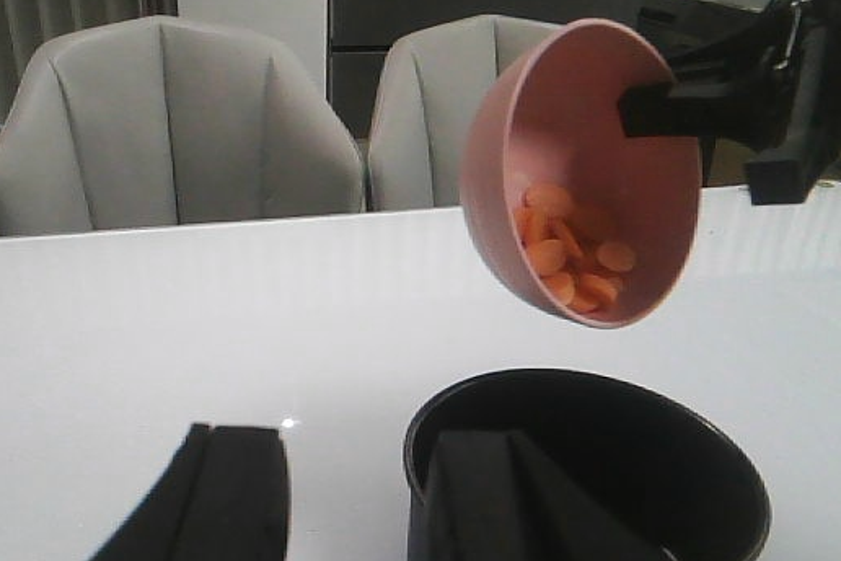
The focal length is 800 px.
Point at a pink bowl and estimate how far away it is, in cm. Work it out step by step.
Position in the image: (545, 128)
Endpoints: (540, 307), (632, 32)
Apparent size = sqrt((632 - 540)^2 + (307 - 32)^2) = 290 px
Actual size: about 13.2 cm
Depth = focal length * actual size / apparent size = 800 * 13.2 / 290 = 36.4 cm
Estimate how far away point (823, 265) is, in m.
0.821
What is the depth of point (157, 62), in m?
1.102
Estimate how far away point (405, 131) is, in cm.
113.6
